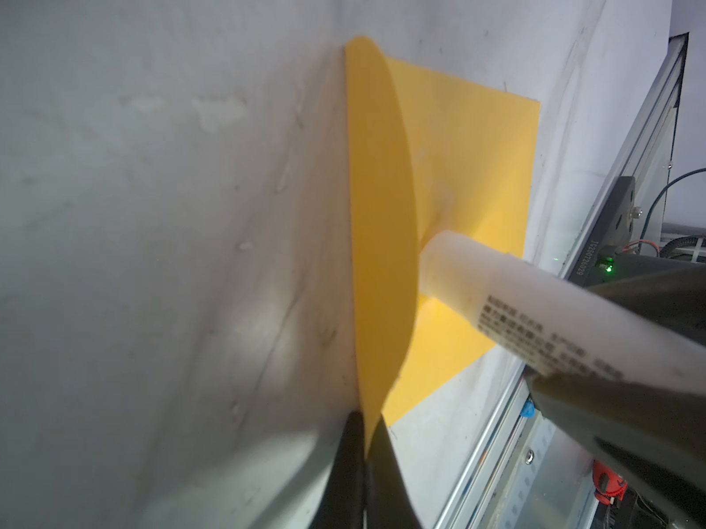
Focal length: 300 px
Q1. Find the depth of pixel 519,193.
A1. About 0.135 m from the camera.

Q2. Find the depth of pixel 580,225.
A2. About 0.207 m from the camera.

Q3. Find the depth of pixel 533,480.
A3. About 0.248 m from the camera.

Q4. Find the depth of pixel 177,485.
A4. About 0.068 m from the camera.

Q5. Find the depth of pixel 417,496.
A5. About 0.133 m from the camera.

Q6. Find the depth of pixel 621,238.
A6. About 0.255 m from the camera.

